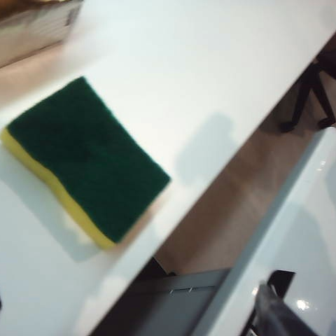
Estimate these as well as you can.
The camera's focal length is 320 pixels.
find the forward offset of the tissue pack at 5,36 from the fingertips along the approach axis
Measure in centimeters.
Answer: approx. 14.6 cm
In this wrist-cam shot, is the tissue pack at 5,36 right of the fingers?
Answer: no
